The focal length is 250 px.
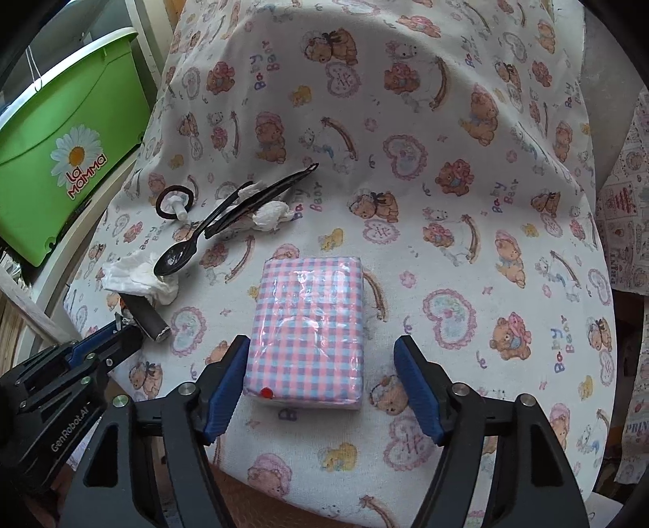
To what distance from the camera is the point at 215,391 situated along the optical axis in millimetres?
73

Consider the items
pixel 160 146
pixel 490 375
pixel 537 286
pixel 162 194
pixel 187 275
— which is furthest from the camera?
pixel 160 146

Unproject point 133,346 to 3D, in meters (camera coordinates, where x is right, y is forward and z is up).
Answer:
(-0.130, 0.127, -0.049)

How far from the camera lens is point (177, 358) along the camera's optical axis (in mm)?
134

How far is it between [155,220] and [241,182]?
0.11 metres

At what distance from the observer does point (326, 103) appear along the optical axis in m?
0.15

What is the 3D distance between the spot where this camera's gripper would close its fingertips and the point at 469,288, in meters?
0.09

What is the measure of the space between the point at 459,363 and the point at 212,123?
264 millimetres

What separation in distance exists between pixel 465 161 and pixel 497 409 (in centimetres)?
16.5

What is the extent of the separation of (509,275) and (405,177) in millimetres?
105

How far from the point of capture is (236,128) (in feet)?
0.58

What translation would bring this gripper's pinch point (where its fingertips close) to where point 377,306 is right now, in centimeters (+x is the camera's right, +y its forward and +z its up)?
(2.9, 0.8, 1.8)

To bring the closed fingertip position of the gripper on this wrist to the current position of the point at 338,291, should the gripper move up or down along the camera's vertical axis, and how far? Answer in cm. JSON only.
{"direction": "up", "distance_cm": 2.8}

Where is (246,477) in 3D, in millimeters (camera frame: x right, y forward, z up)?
(-41, 94, -107)

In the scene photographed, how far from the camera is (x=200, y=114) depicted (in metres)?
0.18

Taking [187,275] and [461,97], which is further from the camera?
[187,275]

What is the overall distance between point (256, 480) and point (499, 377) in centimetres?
13.9

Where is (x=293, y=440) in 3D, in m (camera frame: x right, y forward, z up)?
(-0.015, 0.103, -0.082)

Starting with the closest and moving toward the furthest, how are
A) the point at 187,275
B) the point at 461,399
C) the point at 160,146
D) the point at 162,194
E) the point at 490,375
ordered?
the point at 461,399
the point at 490,375
the point at 187,275
the point at 162,194
the point at 160,146

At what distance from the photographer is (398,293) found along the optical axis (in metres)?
0.14

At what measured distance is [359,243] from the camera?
0.16 m

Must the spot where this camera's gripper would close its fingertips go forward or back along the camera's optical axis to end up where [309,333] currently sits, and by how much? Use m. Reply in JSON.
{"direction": "back", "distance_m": 0.025}

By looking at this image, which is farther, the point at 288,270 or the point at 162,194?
the point at 162,194

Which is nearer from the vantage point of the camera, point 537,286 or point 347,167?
point 537,286

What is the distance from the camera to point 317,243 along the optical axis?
166 millimetres

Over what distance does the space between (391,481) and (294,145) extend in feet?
0.76

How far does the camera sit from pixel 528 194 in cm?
14.8
